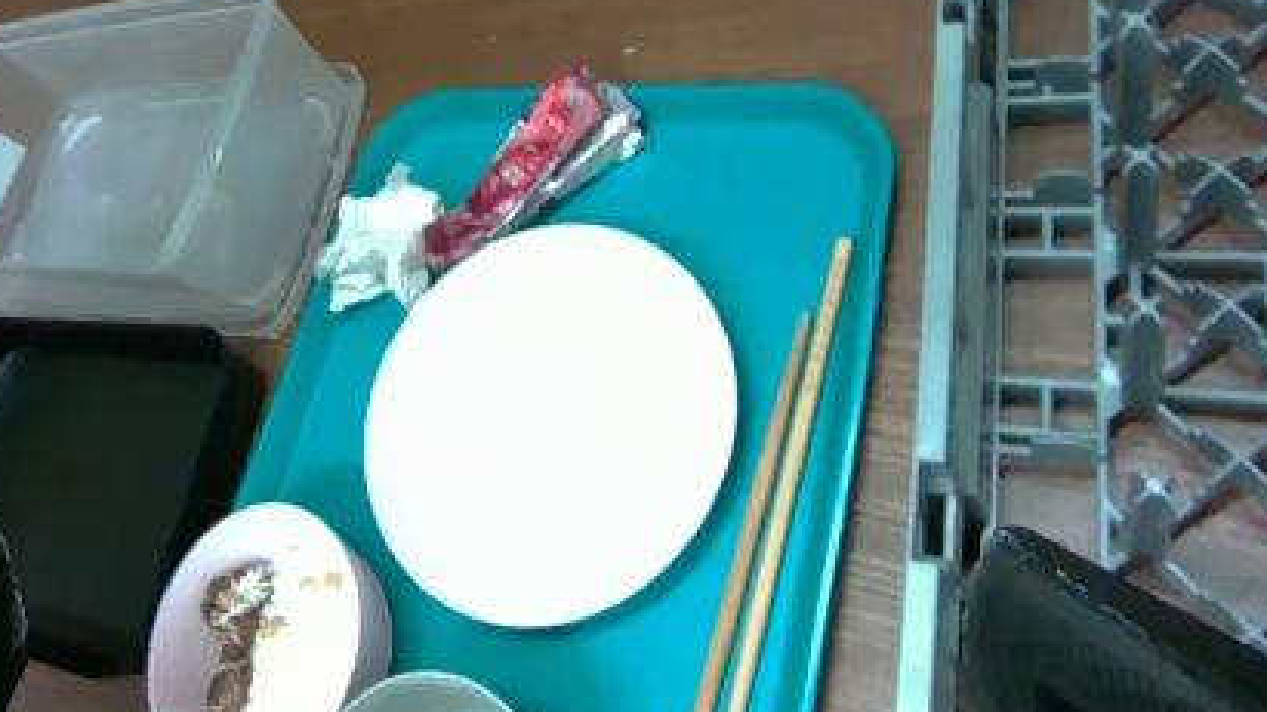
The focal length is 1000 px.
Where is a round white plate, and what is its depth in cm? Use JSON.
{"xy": [553, 386], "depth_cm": 47.7}
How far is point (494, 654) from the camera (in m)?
0.436
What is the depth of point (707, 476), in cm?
41.1
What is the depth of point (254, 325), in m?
0.592
